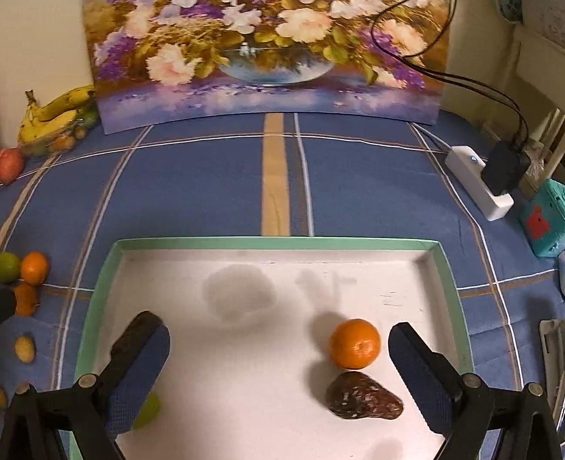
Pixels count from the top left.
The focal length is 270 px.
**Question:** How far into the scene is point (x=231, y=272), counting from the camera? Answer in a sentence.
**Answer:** From the viewpoint of this photo, point (x=231, y=272) is 217 millimetres away.

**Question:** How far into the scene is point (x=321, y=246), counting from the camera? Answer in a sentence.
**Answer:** From the viewpoint of this photo, point (x=321, y=246) is 211 millimetres away.

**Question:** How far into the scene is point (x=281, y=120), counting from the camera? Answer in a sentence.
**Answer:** From the viewpoint of this photo, point (x=281, y=120) is 368 millimetres away.

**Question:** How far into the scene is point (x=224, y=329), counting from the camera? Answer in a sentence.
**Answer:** From the viewpoint of this photo, point (x=224, y=329) is 187 millimetres away.

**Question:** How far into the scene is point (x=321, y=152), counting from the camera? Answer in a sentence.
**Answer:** From the viewpoint of this photo, point (x=321, y=152) is 313 millimetres away.

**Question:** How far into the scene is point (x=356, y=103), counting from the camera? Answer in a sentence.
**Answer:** From the viewpoint of this photo, point (x=356, y=103) is 373 millimetres away.

